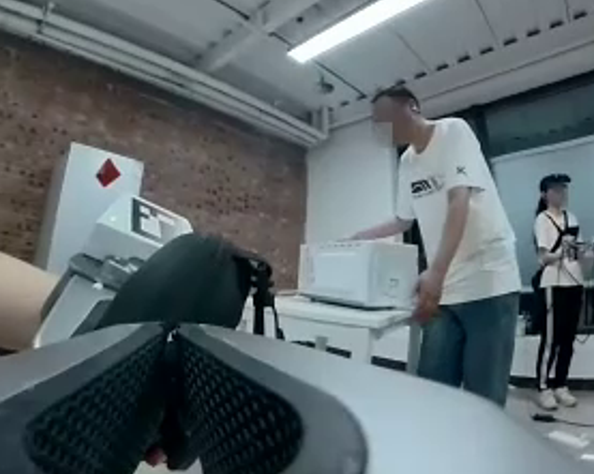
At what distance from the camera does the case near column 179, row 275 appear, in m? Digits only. 0.123
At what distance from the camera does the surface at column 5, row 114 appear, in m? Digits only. 1.721
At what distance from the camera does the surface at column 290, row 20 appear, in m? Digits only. 2.463
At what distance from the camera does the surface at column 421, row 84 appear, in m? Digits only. 3.444
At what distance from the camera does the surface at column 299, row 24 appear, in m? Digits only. 2.530
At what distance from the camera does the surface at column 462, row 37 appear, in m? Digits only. 2.762
